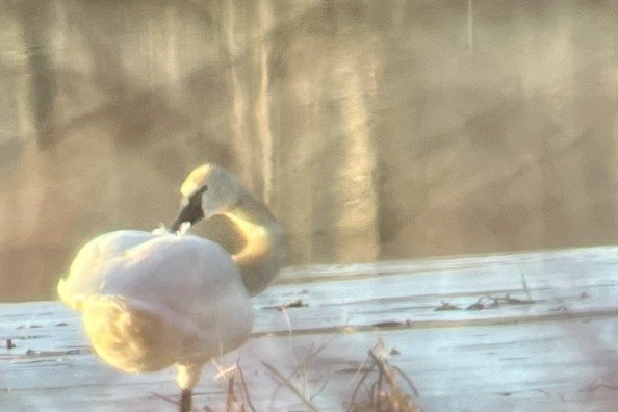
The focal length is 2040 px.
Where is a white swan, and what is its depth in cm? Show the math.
Pixel: (178, 281)
Opposite edges: (100, 356), (262, 204)
Apparent size = sqrt((262 - 100)^2 + (356 - 204)^2) = 222 px
Real size: about 52.7 cm
Distance from the camera = focal length * real size / apparent size = 2040 * 52.7 / 222 = 484.3 cm
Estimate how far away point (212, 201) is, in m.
4.777
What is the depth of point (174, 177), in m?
4.823
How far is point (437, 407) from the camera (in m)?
4.905
